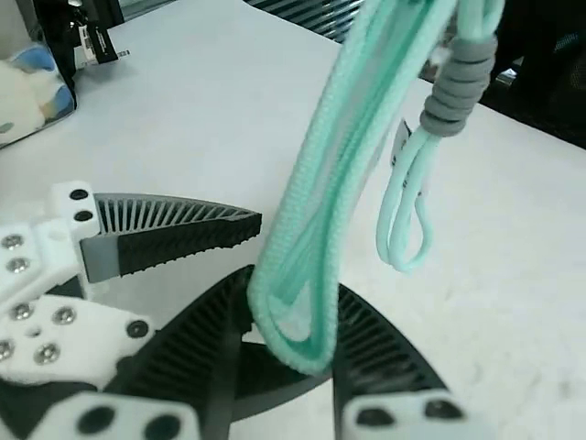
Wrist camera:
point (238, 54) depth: 0.511 metres
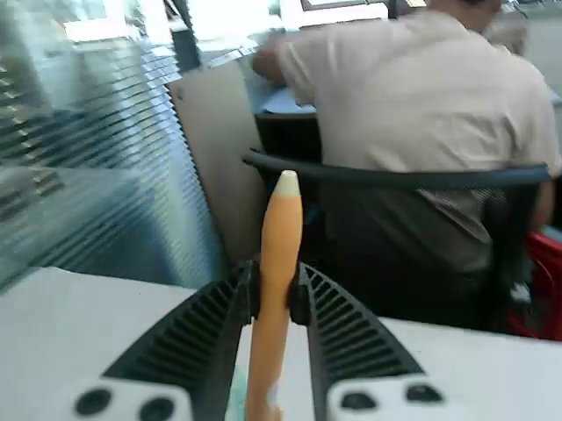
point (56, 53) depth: 0.788 metres
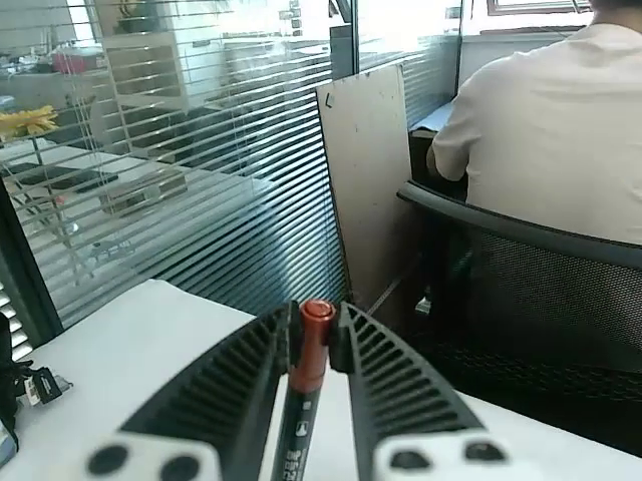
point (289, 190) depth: 1.116 metres
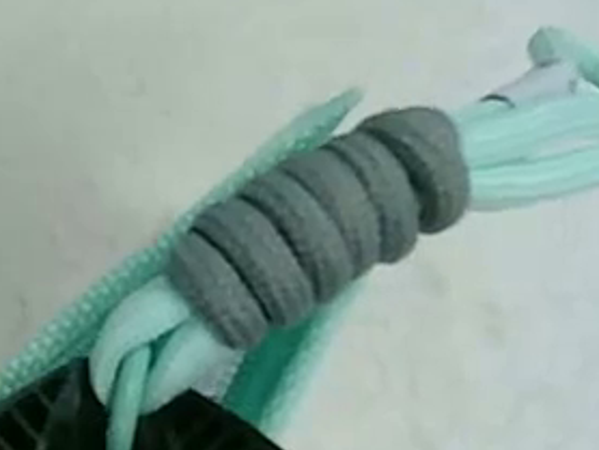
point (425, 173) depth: 0.139 metres
